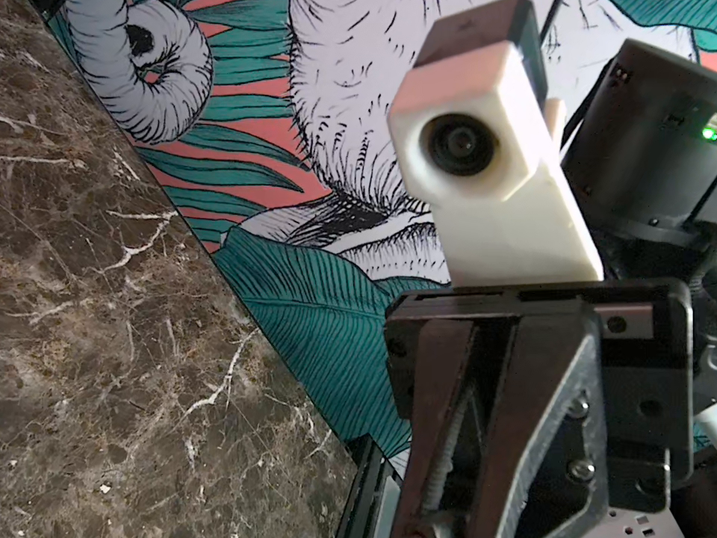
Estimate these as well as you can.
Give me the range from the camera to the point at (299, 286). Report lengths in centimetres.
Around 73.8 centimetres.
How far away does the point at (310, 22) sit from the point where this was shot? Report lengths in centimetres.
The point at (310, 22) sits about 65.3 centimetres away.
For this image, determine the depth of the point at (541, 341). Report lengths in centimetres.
About 14.4 centimetres.
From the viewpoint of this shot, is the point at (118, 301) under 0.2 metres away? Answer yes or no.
No.
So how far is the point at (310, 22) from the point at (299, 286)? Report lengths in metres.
Approximately 0.322 metres.
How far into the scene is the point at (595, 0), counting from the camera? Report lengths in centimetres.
57.9 centimetres.
